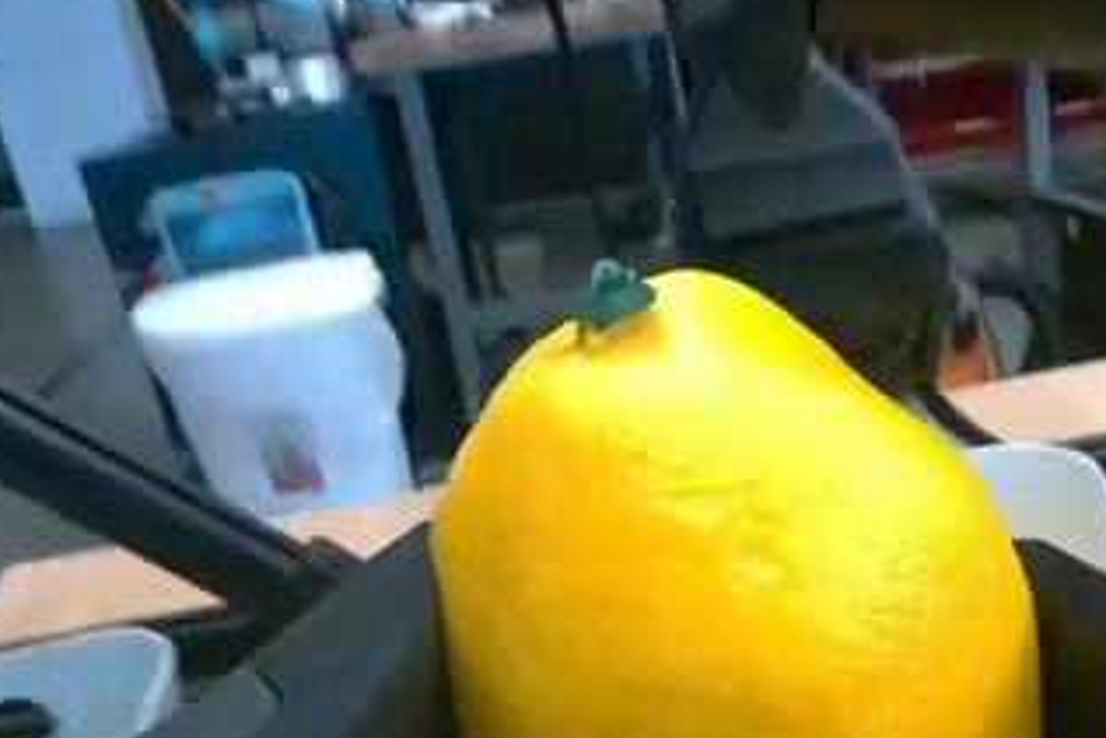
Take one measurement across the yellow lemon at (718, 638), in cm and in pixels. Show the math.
True span ≈ 4.4 cm
Edge pixels: (449, 648), (1033, 627)
Apparent span = √((1033 - 449)² + (648 - 627)²) = 584 px
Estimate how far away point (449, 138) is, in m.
2.559
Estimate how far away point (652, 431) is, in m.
0.083
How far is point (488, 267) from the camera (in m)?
2.704
